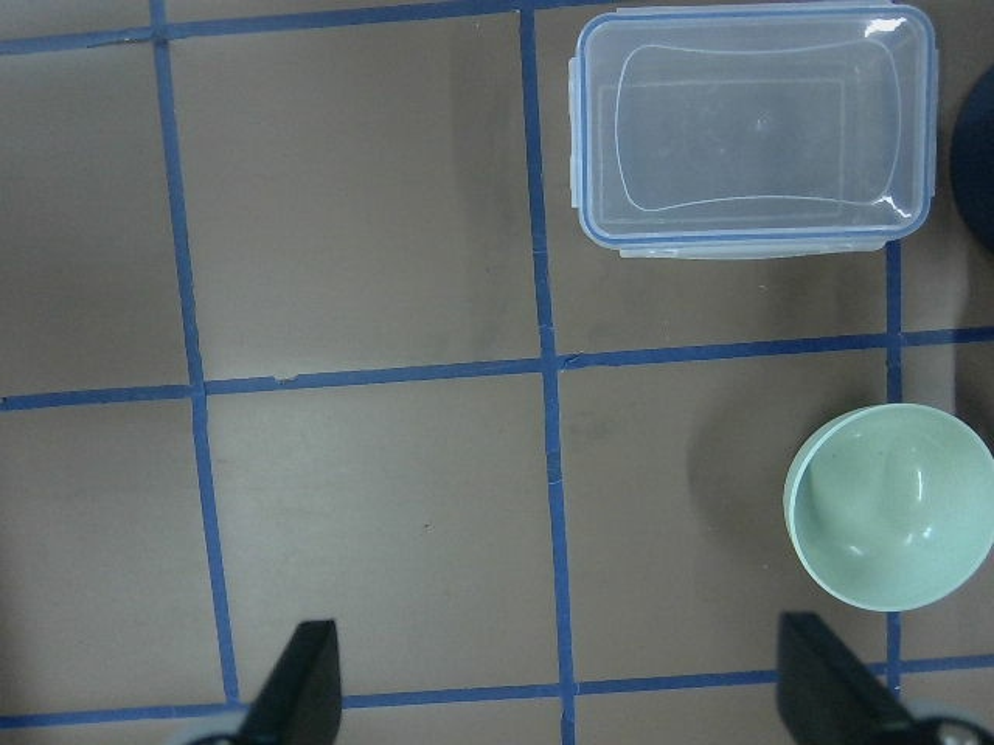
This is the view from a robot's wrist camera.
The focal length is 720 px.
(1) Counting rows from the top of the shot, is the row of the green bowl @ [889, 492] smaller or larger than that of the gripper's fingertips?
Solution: smaller
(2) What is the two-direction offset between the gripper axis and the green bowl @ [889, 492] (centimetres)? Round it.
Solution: right: 26 / down: 6
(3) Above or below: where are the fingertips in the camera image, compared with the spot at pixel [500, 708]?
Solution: above
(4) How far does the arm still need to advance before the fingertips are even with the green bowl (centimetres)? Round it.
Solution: 34
